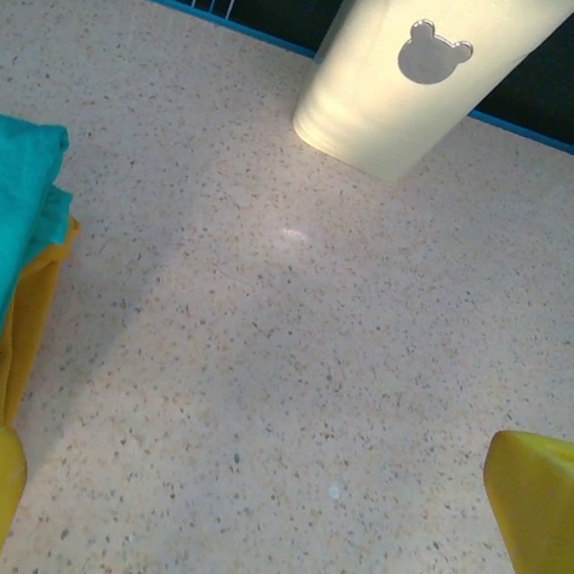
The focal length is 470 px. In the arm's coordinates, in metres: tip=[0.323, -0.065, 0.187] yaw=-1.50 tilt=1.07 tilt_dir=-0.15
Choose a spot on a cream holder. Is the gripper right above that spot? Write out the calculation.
Cream holder: pixel (404, 89)
Going straight down, the gripper lands at: (120, 525)
Error right in the image ≈ 0.153 m
Error up in the image ≈ 0.293 m
Image right, in the arm's axes = (cos(yaw), sin(yaw)) = (cos(-1.50), sin(-1.50)) = (0.071, -0.997)
Image up, in the arm's axes = (-sin(yaw), cos(yaw)) = (0.997, 0.071)
Move = error right × image right + error up × image up = 0.153 × (0.071, -0.997) + 0.293 × (0.997, 0.071) = (0.303, -0.132) m
New position = tip + move = (0.323, -0.065) + (0.303, -0.132) = (0.626, -0.197) m
Distance to move = √(0.303² + (-0.132)²) = 0.331 m
Lined up (within 0.02 m)? 0.331 ≥ 0.02, so no
